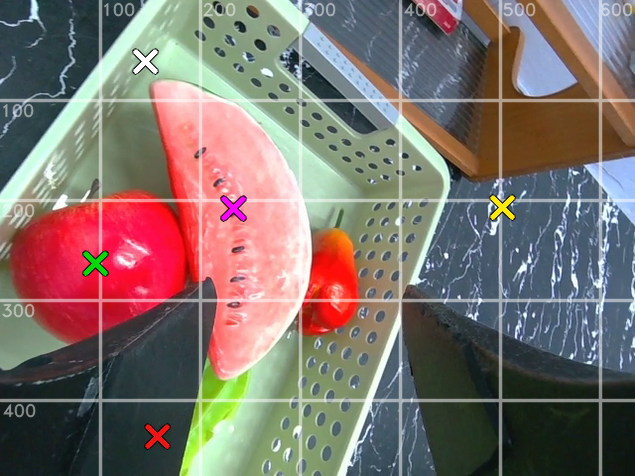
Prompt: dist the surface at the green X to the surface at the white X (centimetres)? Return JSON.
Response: {"answer_cm": 12.5}

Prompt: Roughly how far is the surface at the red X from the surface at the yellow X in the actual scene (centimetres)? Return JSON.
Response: {"answer_cm": 46.0}

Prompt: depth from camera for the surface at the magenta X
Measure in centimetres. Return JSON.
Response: {"answer_cm": 20.2}

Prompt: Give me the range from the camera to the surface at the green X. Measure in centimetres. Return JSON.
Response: {"answer_cm": 16.0}

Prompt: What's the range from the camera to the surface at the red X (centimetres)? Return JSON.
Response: {"answer_cm": 9.4}

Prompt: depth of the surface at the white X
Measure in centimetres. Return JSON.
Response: {"answer_cm": 21.9}

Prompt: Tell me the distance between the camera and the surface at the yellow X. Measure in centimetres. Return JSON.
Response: {"answer_cm": 46.0}

